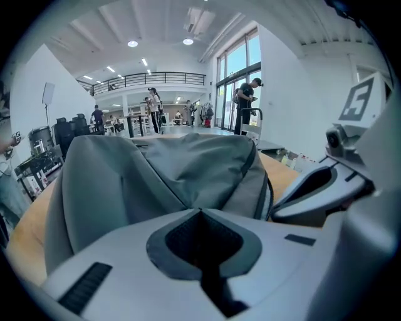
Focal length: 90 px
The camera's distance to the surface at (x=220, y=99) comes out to 4.62 meters.
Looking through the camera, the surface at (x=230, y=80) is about 3.44 meters away.
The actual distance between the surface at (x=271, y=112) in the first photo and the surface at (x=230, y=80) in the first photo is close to 2.84 meters.
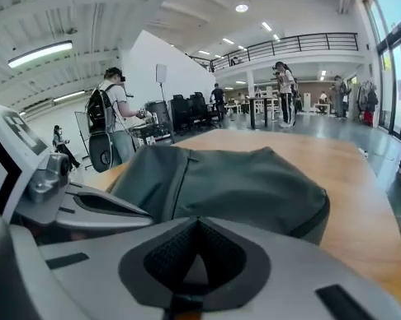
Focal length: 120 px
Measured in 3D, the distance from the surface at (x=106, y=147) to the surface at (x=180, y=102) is 2.66 meters.
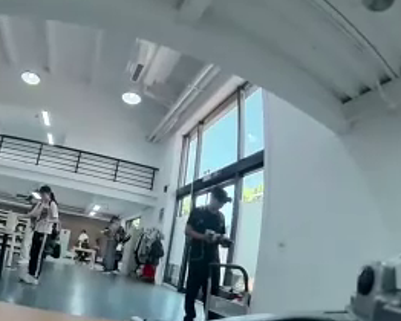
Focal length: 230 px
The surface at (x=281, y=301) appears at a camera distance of 2.60 meters.
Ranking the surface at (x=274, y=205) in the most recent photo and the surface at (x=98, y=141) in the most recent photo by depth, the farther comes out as the surface at (x=98, y=141) in the most recent photo.
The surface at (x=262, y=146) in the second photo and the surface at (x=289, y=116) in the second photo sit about 3.17 meters from each other.
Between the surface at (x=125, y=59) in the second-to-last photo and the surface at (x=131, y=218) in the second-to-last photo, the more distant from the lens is the surface at (x=125, y=59) in the second-to-last photo.
